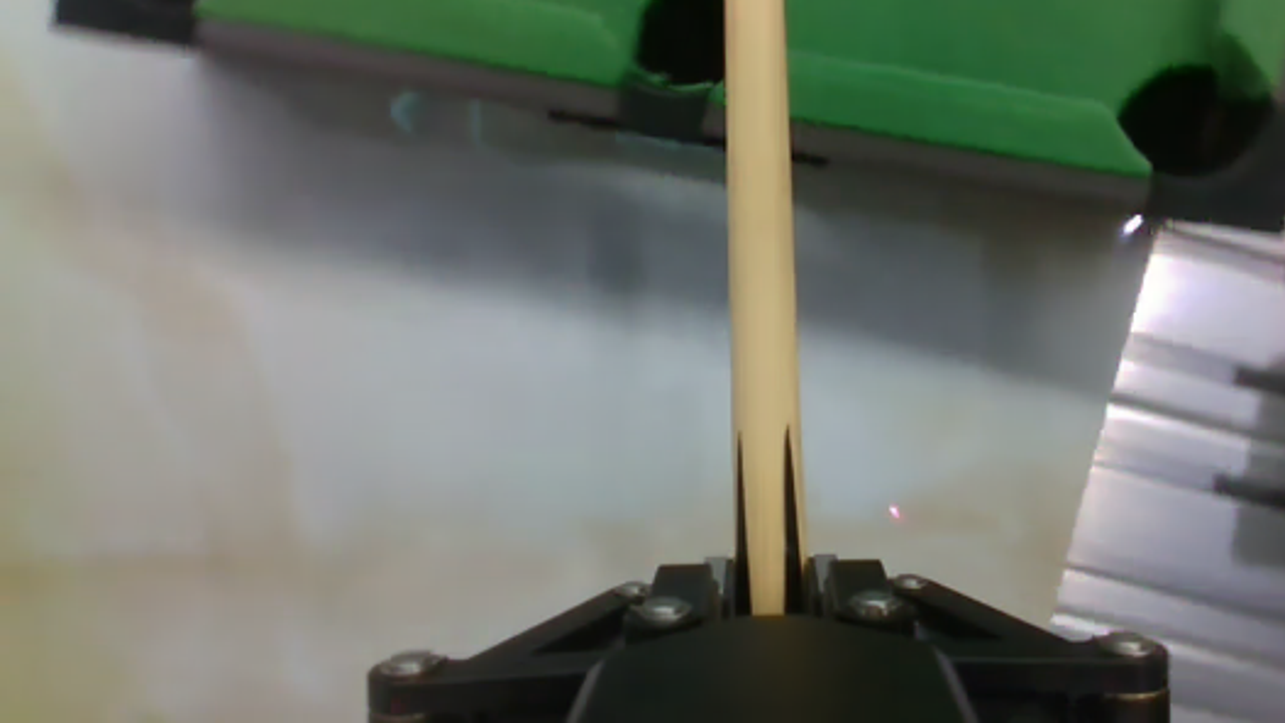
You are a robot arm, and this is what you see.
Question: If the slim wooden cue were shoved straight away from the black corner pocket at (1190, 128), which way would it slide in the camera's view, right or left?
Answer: left

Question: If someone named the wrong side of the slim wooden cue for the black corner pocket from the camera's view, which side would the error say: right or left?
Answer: left

